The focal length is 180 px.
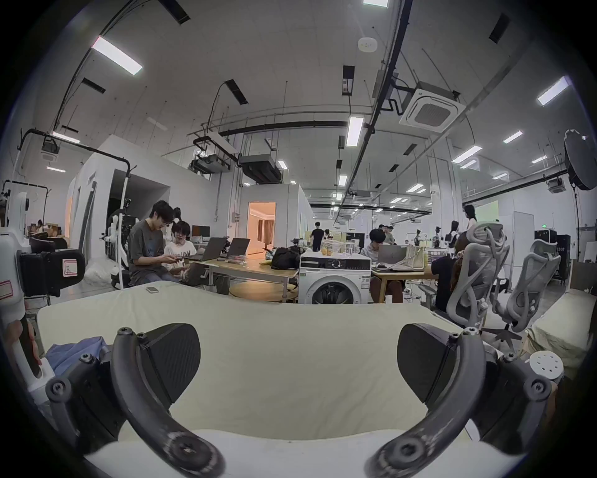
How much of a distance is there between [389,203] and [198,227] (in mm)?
8390

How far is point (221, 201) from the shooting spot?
6.065 metres

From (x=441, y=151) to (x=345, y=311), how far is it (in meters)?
7.363

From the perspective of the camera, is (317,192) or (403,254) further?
(317,192)

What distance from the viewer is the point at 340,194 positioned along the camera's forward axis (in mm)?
8425

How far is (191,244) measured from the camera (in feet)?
6.583

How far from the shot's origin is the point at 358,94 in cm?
381.3

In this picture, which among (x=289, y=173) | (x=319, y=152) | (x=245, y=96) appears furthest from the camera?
(x=289, y=173)

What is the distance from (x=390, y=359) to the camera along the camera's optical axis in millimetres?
467

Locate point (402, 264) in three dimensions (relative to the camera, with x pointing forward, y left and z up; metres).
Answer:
(1.337, -0.891, -0.218)

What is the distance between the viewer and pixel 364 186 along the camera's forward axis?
335.31 inches

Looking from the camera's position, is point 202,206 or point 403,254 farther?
point 202,206

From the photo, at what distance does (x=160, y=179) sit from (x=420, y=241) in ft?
28.774

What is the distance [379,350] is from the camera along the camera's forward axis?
20.91 inches

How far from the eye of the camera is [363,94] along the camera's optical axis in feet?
12.298

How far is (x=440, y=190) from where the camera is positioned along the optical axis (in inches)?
189.91

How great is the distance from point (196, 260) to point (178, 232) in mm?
766

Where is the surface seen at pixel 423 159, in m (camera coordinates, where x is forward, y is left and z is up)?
(5.557, -5.112, 3.253)

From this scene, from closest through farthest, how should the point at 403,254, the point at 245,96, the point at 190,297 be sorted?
the point at 190,297 < the point at 403,254 < the point at 245,96

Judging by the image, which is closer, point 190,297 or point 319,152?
point 190,297

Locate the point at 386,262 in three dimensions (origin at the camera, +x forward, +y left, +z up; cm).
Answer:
(160.7, -87.6, -22.8)

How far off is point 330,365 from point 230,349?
34.8 centimetres

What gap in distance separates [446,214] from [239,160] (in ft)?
23.781
